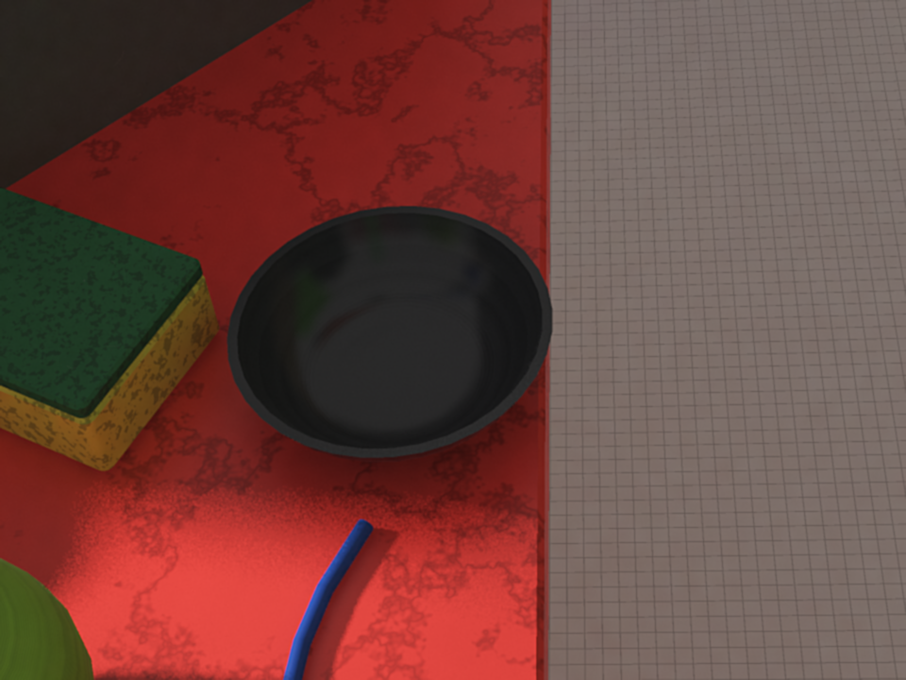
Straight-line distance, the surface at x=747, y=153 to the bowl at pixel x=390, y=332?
44.9 inches

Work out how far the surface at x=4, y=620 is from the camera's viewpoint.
15.5 inches

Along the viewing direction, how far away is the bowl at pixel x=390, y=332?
20.4 inches

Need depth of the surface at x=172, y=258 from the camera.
20.0 inches

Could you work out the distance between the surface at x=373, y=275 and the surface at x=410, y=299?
0.5 inches

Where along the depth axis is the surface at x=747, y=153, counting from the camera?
63.3 inches

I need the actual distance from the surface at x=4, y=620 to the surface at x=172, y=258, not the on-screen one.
5.7 inches

